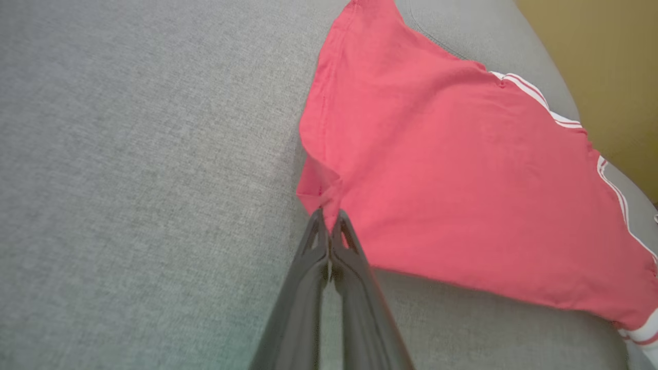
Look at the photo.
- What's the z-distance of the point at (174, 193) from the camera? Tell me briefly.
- 0.129m from the camera.
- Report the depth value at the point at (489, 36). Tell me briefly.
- Roughly 0.541m.
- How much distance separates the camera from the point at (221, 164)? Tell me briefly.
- Around 0.143m.
